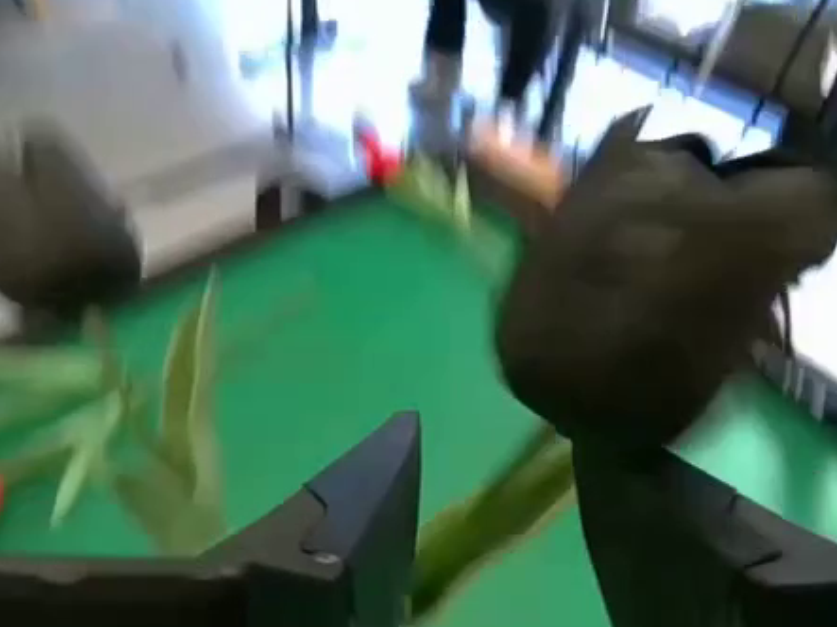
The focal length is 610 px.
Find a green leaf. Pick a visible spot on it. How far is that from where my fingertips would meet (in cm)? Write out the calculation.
Where the fingertips would meet: at (482, 443), depth ≈ 11.0 cm
Green leaf: at (89, 433), depth ≈ 41.6 cm
Ahead = object depth - fingertip depth = 41.6 - 11.0 = 30.6 cm
Right of the fingertips ≈ -24.0 cm
Down from the fingertips ≈ 4.7 cm
Total distance = √(ahead² + right² + down²) = √(30.6² + (-24.0)² + 4.7²) = 39.2 cm
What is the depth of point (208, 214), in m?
1.87
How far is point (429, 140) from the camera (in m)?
0.74
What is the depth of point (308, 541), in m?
0.06
